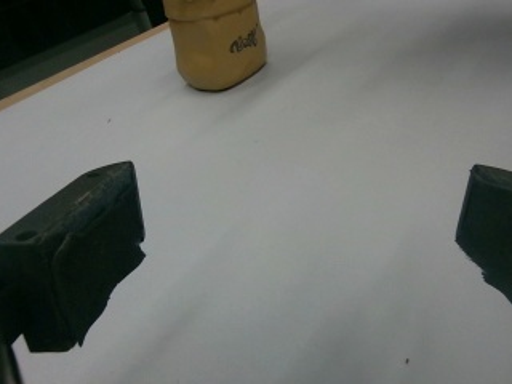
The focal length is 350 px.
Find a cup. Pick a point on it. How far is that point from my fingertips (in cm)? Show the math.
Where the fingertips would meet: at (306, 198), depth ≈ 11.2 cm
Cup: at (215, 40), depth ≈ 27.7 cm
Ahead = object depth - fingertip depth = 27.7 - 11.2 = 16.5 cm
Right of the fingertips ≈ -5.8 cm
Down from the fingertips ≈ -12.3 cm
Distance = sqrt(ahead^2 + right^2 + down^2) = sqrt(16.5^2 + (-5.8)^2 + (-12.3)^2) = 21.4 cm
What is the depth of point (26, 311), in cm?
6.7
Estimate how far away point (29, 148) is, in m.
0.290
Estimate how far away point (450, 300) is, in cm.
14.0
